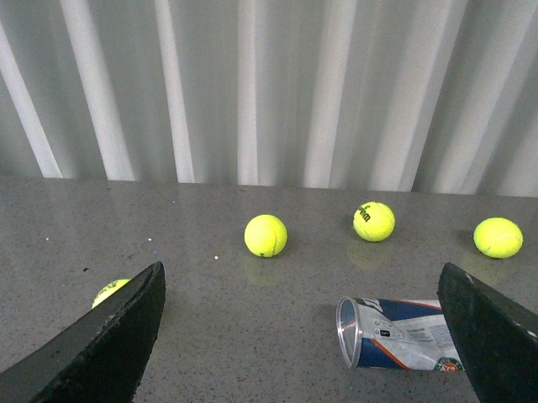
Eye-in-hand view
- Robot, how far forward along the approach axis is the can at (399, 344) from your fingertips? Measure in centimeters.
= 13.9
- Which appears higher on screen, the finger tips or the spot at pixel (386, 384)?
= the finger tips
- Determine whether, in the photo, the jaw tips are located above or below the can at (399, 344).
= above
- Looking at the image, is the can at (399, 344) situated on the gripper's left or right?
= right
